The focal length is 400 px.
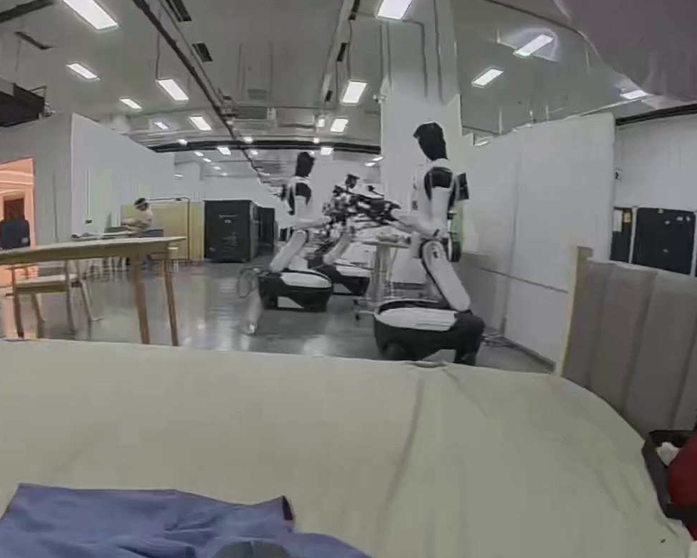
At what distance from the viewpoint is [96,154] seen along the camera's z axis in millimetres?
6559

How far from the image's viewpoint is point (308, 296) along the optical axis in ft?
12.701

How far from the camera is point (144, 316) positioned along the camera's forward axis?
1.800 meters

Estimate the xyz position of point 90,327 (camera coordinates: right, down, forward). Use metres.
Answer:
(-2.191, 0.336, 2.967)

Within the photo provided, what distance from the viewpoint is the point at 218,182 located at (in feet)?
27.236

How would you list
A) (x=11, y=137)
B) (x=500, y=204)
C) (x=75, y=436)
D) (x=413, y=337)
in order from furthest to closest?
1. (x=11, y=137)
2. (x=500, y=204)
3. (x=413, y=337)
4. (x=75, y=436)

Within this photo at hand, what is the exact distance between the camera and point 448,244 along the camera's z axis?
2643 millimetres

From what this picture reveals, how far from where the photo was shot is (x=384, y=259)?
4363 mm

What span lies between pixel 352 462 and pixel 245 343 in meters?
2.375

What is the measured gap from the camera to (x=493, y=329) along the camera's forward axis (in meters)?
3.454

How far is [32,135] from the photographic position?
18.389 feet

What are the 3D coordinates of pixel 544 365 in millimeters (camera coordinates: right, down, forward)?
(1478, 550, 2785)

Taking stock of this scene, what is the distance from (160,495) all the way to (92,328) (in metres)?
3.190

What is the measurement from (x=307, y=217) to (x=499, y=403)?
10.430ft

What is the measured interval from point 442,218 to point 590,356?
1.574 metres

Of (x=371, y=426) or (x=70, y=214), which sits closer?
(x=371, y=426)

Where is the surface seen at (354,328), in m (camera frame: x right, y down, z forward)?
(0.058, 0.413, 3.450)

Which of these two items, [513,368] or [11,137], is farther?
[11,137]

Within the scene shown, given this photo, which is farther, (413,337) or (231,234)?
(231,234)

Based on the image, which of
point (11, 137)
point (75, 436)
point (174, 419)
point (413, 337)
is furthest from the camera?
point (11, 137)

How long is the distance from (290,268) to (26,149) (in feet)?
19.074

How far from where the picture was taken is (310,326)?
11.304 feet

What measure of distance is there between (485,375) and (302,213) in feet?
9.865
